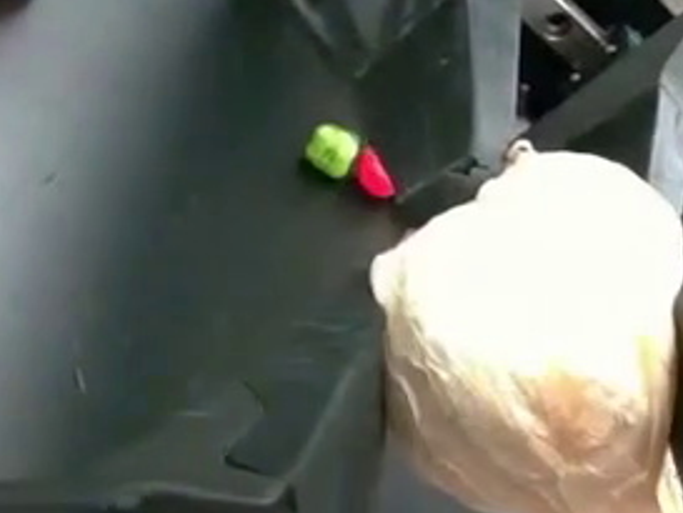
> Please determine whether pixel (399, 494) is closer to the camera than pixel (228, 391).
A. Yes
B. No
B. No
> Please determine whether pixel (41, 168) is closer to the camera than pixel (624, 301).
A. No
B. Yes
A. No
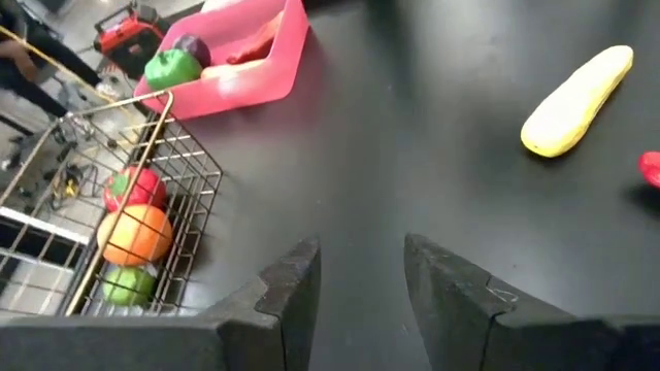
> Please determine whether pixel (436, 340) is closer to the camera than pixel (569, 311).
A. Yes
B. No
A. Yes
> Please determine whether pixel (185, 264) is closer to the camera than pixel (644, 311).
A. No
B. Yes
A. No
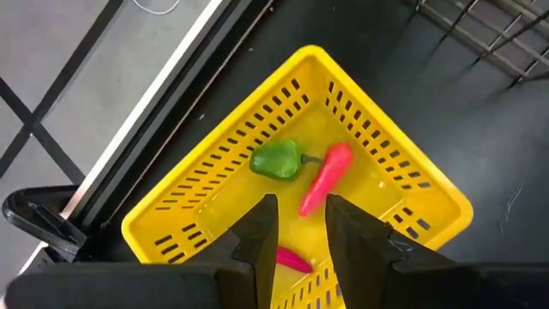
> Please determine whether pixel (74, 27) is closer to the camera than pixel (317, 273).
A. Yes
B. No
B. No
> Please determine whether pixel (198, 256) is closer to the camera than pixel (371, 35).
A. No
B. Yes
B. Yes
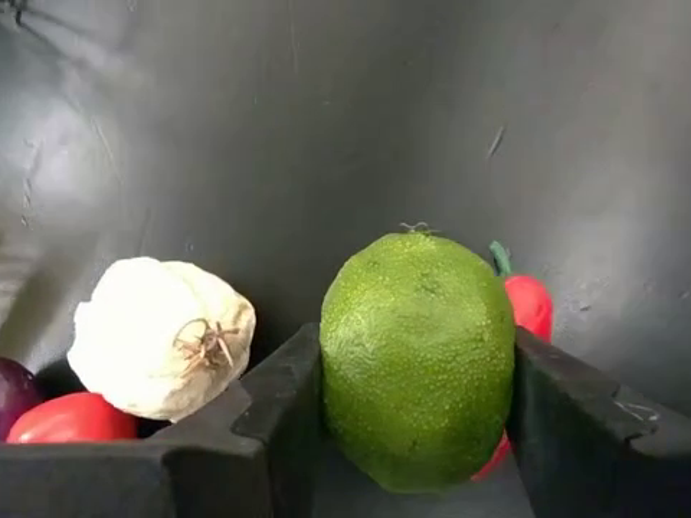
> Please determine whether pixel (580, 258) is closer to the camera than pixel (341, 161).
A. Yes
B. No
A. Yes
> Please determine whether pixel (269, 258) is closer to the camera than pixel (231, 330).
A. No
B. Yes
A. No
